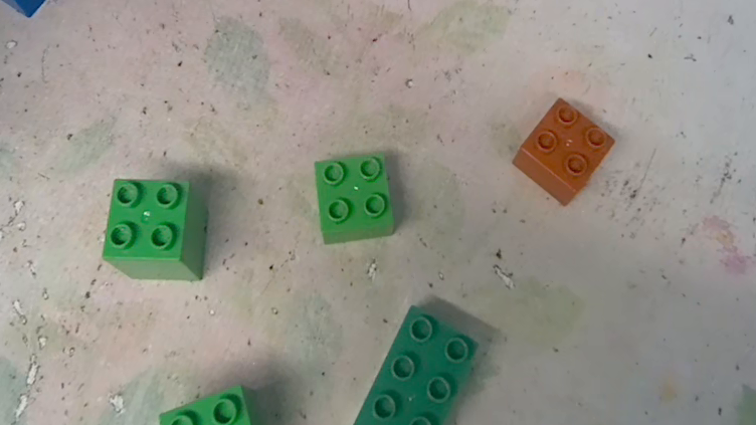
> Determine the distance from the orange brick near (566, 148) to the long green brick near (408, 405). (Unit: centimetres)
12.5 centimetres
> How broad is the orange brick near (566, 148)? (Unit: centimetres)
3.1 centimetres
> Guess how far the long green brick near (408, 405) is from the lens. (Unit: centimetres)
26.8 centimetres
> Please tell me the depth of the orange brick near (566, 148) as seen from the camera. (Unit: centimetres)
30.3 centimetres
